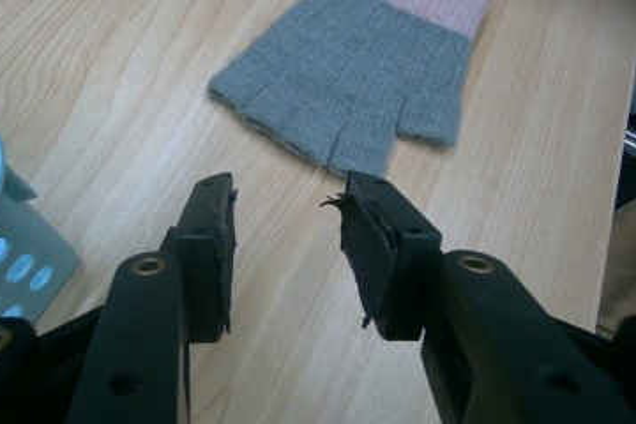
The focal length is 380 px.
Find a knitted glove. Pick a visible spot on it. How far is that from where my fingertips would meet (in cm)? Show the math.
Where the fingertips would meet: at (296, 237), depth ≈ 11.4 cm
Knitted glove: at (345, 80), depth ≈ 19.8 cm
Ahead = object depth − fingertip depth = 19.8 − 11.4 = 8.4 cm
Right of the fingertips ≈ 3.3 cm
Down from the fingertips ≈ -7.6 cm
Total distance = √(ahead² + right² + down²) = √(8.4² + 3.3² + (-7.6)²) = 11.8 cm
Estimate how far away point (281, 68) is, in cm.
19.6
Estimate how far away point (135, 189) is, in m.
0.17
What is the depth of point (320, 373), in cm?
14.4
